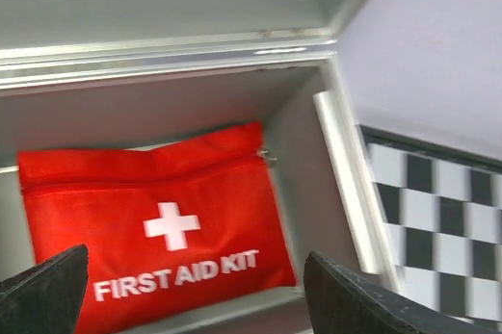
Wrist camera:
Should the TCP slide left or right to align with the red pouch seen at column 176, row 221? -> left
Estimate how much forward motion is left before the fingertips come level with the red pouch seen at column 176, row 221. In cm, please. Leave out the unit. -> 8.2
